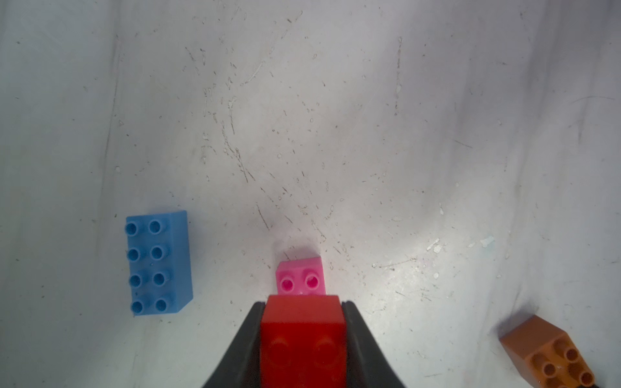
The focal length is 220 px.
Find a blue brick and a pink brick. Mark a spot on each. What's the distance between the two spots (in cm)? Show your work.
Blue brick: pixel (157, 263), depth ≈ 14.6 cm
Pink brick: pixel (300, 276), depth ≈ 14.4 cm
Difference across the image ≈ 9.6 cm
Depth difference = 14.6 − 14.4 = 0.2 cm
Straight-line distance = √(difference across the image² + depth difference²) = √(9.6² + 0.2²) = 9.6 cm
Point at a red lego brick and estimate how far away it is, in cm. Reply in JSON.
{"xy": [302, 336], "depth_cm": 8.0}
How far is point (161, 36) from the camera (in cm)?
16.5
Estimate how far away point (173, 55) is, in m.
0.165
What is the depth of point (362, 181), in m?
0.160
